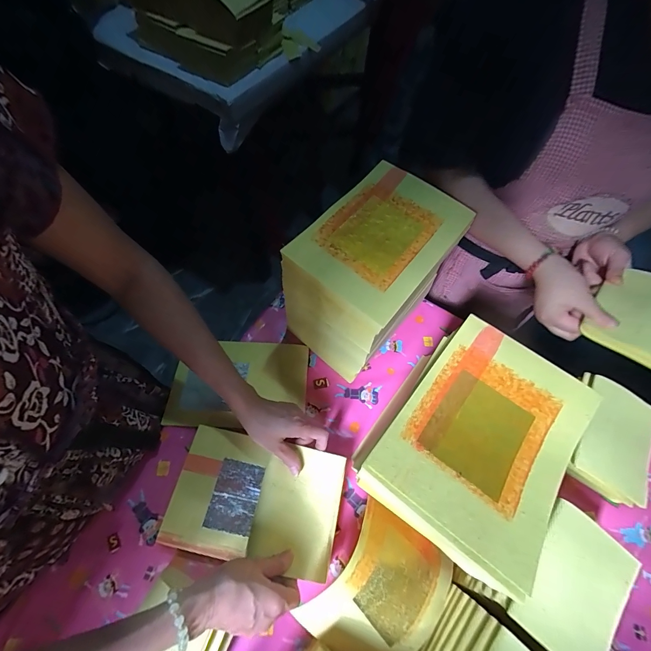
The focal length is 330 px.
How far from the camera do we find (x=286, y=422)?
0.454 m

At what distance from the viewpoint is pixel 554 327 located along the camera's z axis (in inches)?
17.54

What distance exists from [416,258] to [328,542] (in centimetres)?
39.2

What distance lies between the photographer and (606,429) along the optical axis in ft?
1.615

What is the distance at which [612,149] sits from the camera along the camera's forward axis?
1.323 feet

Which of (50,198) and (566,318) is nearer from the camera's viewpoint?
(50,198)

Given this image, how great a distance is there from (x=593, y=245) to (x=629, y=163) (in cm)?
12.6

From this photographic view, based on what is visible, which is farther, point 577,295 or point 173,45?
point 173,45

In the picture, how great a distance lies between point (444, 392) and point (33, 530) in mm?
458

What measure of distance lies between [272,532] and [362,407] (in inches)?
9.11

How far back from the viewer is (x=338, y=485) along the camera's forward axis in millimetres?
474

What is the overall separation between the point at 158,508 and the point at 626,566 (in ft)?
2.037

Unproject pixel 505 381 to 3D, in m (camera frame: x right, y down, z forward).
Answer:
(0.203, 0.063, 0.371)

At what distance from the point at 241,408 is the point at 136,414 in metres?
0.158

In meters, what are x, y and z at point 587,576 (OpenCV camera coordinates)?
(0.314, 0.302, 0.395)

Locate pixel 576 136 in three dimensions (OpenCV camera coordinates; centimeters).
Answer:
(30.6, -23.1, 40.1)

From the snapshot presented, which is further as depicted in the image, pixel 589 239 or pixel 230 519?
pixel 589 239

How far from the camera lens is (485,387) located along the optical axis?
1.221ft

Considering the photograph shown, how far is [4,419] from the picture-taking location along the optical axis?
22.0 centimetres

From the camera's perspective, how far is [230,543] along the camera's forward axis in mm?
447

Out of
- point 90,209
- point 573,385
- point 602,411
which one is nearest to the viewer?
point 90,209

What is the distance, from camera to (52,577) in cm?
44.5

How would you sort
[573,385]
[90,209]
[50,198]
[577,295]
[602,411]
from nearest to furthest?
[50,198] < [90,209] < [573,385] < [577,295] < [602,411]
